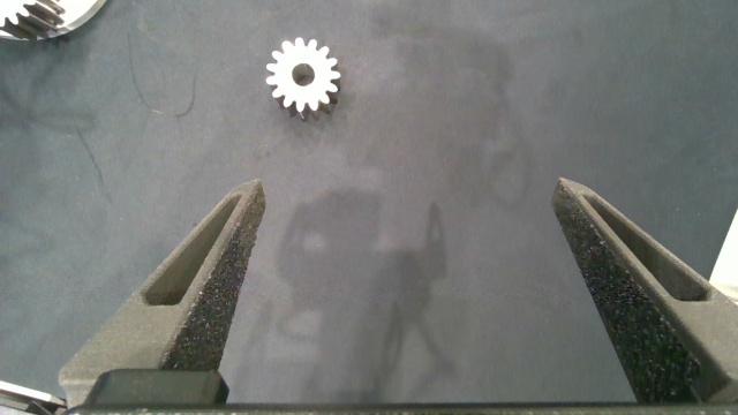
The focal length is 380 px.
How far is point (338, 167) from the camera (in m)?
0.289
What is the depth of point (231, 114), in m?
0.281
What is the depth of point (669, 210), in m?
0.310
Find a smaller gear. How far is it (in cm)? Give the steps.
Pixel: (303, 81)
Edges: (293, 44), (314, 112)
Span in the image = sqrt((314 - 293)**2 + (112 - 44)**2) = 71 px
Real span ~ 4.8 cm
Depth = focal length * real span / span in the image = 380 * 4.8 / 71 = 25.7 cm
